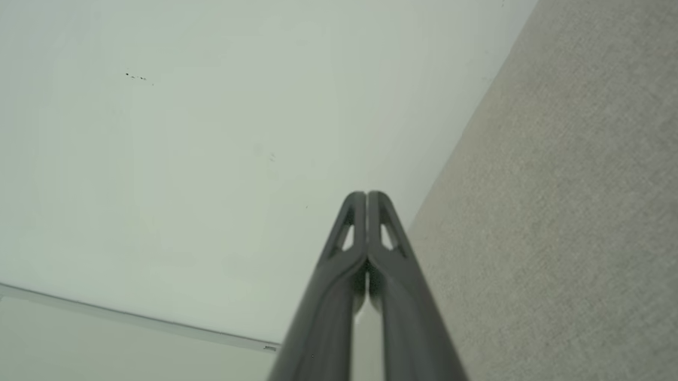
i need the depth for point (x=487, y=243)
29.7 cm

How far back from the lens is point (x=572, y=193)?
21.3 cm

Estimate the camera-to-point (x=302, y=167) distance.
70.7 cm

